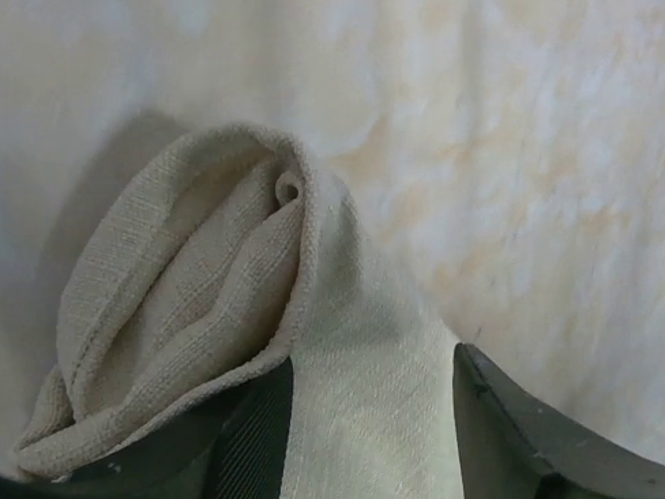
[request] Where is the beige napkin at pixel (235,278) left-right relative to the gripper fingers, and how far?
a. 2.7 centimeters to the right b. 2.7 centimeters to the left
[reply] b
